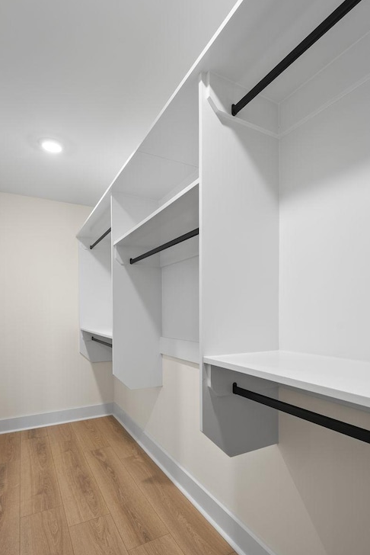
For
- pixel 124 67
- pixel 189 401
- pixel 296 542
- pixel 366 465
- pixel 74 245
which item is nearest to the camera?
pixel 366 465

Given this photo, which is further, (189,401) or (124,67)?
(189,401)

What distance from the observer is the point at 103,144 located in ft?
7.46

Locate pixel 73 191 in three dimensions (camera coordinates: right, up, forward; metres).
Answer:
(-1.01, 0.77, 3.15)

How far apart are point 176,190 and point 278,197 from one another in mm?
1028

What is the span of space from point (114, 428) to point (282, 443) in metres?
2.30

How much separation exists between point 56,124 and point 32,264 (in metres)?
1.65

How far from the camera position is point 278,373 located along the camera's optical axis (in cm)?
75

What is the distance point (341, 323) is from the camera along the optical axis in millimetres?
963

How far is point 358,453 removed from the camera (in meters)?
0.91

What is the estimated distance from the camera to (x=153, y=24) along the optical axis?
1.35 m

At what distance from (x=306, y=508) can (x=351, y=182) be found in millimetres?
1085

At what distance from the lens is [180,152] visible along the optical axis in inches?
66.2

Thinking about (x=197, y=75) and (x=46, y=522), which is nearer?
(x=197, y=75)

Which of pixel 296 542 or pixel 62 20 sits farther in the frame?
pixel 62 20

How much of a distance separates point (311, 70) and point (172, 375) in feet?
5.70

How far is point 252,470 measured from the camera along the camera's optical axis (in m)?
1.35

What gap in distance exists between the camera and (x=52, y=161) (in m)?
2.53

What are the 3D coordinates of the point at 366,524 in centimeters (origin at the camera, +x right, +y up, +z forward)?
(52, -71, 86)

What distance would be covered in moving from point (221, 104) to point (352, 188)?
0.51m

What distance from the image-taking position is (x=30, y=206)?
10.9 feet

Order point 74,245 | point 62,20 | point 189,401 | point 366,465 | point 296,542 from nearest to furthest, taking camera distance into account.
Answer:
point 366,465 < point 296,542 < point 62,20 < point 189,401 < point 74,245

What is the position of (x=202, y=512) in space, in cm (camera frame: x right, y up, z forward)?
(10, -128, 170)
